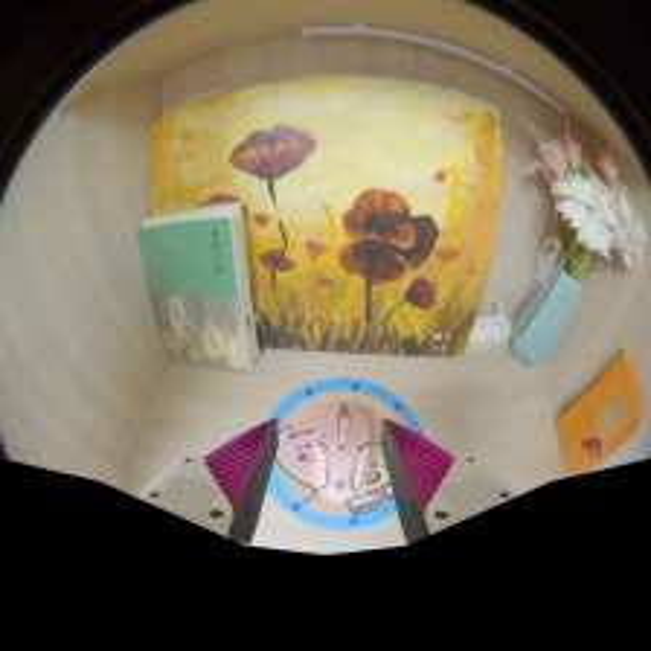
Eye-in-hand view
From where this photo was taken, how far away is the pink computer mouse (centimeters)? Around 26.7 centimeters
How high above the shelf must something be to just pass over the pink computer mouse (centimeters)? Around 4.2 centimeters
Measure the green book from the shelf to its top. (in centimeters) Around 23.2 centimeters
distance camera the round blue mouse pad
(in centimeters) Around 33.3 centimeters
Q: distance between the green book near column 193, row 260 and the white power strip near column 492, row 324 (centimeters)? Around 51.0 centimeters
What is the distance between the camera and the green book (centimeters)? Around 28.9 centimeters
